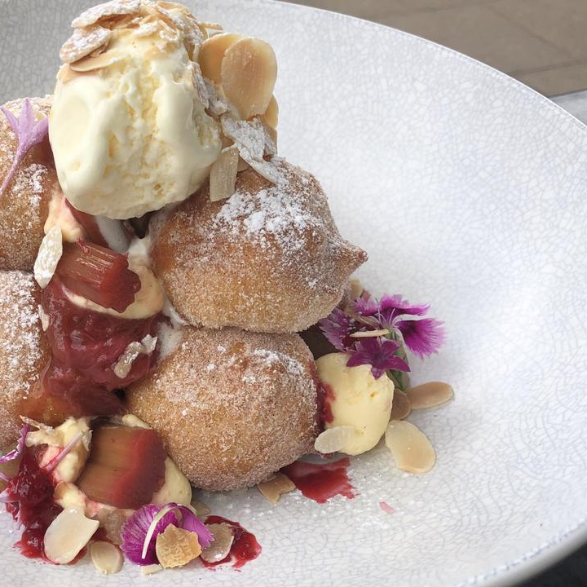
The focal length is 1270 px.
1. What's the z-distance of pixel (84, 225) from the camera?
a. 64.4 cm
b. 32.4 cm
b
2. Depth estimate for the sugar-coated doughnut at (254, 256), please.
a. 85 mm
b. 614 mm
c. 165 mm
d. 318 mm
d
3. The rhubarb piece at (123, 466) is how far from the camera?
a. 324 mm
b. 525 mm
a
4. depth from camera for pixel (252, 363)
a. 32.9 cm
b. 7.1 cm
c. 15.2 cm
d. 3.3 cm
a
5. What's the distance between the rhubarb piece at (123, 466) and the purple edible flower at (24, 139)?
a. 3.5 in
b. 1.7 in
a
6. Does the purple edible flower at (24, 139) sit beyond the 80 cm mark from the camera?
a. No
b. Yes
a
